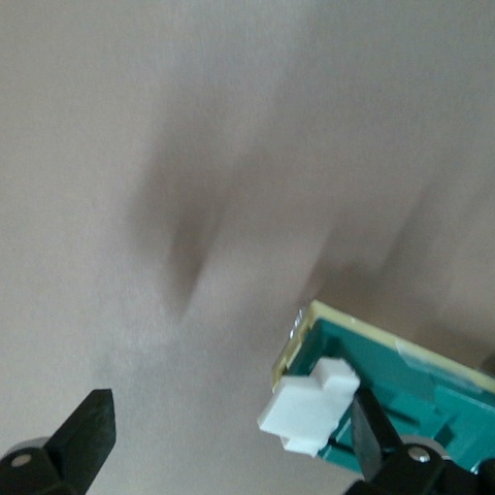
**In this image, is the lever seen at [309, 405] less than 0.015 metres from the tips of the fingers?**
no

